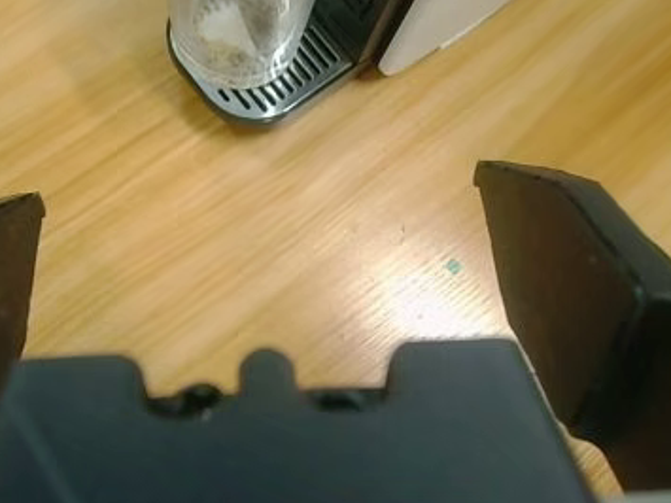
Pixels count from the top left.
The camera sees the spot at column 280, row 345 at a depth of 28.3 centimetres.
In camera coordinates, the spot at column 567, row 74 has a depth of 35.7 centimetres.
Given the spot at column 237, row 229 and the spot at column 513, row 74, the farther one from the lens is the spot at column 513, row 74.
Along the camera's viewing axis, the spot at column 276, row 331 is 28.4 centimetres out.
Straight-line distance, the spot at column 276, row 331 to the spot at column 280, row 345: 0.7 centimetres.
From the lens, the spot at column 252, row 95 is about 27.9 centimetres away.
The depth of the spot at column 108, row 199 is 27.6 centimetres.
